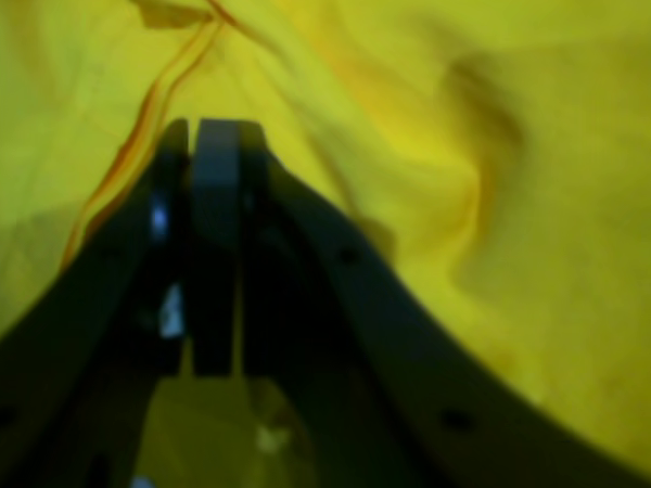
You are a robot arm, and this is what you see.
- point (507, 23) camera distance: 131 mm
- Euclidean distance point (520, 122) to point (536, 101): 5 mm
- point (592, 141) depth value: 128 mm
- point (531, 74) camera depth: 129 mm
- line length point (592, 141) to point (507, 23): 30 mm
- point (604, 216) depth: 129 mm
